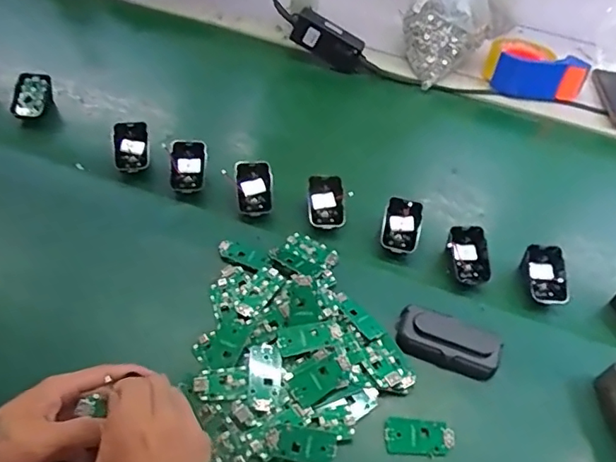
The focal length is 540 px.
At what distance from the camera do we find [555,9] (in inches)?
43.53

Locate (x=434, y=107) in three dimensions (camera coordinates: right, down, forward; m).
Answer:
(0.210, -0.205, 0.892)

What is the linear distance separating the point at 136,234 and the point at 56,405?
29.1cm

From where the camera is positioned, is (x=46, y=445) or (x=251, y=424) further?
(x=251, y=424)

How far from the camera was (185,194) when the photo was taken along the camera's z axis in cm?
67.4

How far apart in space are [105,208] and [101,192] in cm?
2.1

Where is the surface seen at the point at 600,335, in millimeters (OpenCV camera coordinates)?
(329, 117, 606)

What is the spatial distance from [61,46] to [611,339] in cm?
91.8

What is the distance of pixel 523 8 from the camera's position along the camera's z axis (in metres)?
1.093

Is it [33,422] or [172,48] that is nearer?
[33,422]

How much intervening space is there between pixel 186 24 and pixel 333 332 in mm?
631

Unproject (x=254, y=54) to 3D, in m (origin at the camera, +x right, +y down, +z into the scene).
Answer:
(-0.093, -0.308, 0.938)

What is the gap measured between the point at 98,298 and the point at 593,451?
23.54 inches

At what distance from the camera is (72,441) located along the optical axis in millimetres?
407

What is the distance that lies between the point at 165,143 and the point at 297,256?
0.237 meters

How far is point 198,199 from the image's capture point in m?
0.676

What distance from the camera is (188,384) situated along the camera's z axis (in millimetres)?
522

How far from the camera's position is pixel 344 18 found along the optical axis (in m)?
1.003

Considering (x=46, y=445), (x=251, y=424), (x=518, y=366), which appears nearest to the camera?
(x=46, y=445)

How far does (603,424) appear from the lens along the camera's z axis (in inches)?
21.19

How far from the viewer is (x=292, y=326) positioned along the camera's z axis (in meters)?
0.559

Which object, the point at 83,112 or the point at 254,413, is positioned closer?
the point at 254,413

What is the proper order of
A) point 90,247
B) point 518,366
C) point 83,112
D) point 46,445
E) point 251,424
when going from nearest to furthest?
point 46,445 → point 251,424 → point 518,366 → point 90,247 → point 83,112
